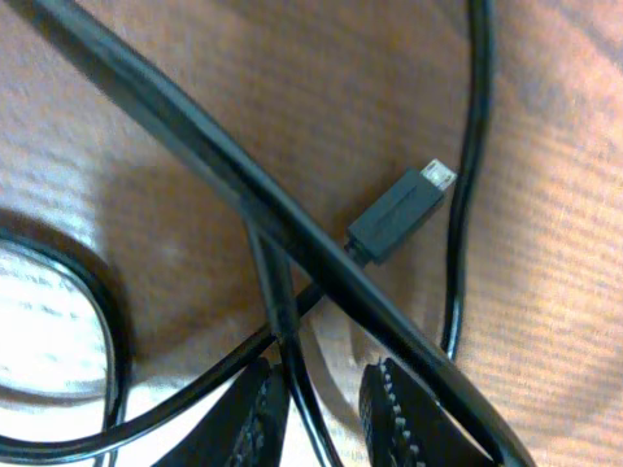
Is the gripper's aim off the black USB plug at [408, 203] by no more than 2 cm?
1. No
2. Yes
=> 1
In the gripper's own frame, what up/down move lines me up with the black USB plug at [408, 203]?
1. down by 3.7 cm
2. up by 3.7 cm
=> 2
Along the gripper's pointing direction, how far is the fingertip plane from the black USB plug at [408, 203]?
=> 1.8 cm
